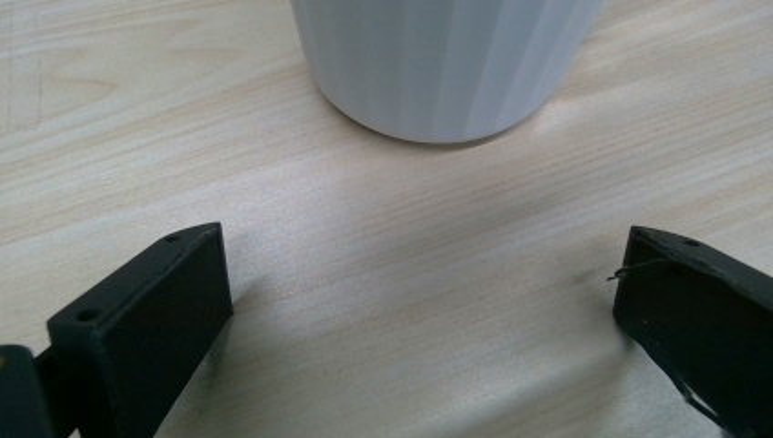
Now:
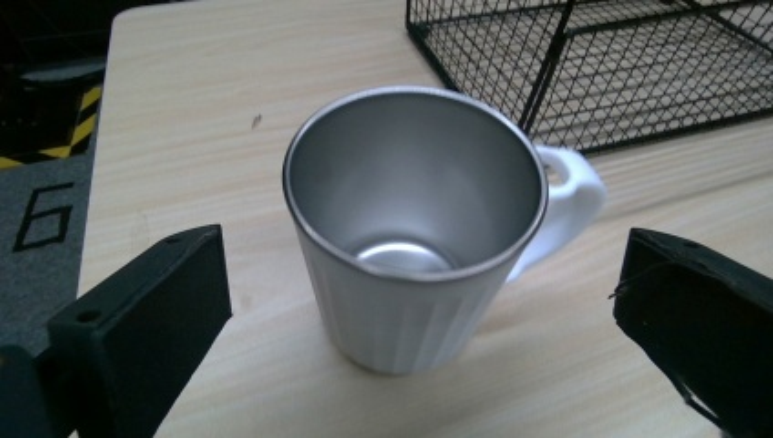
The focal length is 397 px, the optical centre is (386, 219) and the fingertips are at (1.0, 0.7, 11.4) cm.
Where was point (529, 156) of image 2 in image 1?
out of view
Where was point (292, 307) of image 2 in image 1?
[270, 70]
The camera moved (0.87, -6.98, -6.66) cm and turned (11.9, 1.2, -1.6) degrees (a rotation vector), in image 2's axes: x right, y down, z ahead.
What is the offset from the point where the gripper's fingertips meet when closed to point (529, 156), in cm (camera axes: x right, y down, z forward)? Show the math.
Same point in image 1: out of view, so can't triangulate
Depth by eye ≈ 14.4 cm
Right of the camera = (x - centre x) · depth / focal length = (529 - 386) · 14.4 / 397 = 5.2 cm
Down from the camera = (y - centre y) · depth / focal length = (156 - 219) · 14.4 / 397 = -2.3 cm
Offset = (right, down, depth) - fingertips = (5.2, -2.3, 14.4) - (1.0, 0.7, 11.4) = (4.2, -3.0, 3.0) cm
Between the fingers? no
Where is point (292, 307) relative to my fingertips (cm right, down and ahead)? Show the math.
Same point in image 1: (270, 70)
Lens distortion: small
With the camera's turn undone = (270, 70) rotated by (-11.9, -1.2, 1.6) degrees = (270, 155)
Shift in y = 155 - 307 = -152 px
Pixels from centre = 155 - 219 = -64 px
Depth = (focal length · move down - pixels from centre · move ahead) / shift = (397 · (-6.98) - (-64) · (-6.66)) / (-152) = (-2771.06 - 426.24) / (-152) = -3197.3 / (-152) = 21.0 cm
Right of the camera = (x - centre x) · depth / focal length = (292 - 386) · 21.0 / 397 = -5.0 cm
Down from the camera = (y - centre y) · depth / focal length = (307 - 219) · 21.0 / 397 = 4.7 cm
Offset = (right, down, depth) - fingertips = (-5.0, 4.7, 21.0) - (1.0, 0.7, 11.4) = (-6.0, 4.0, 9.6) cm
Between the fingers? no
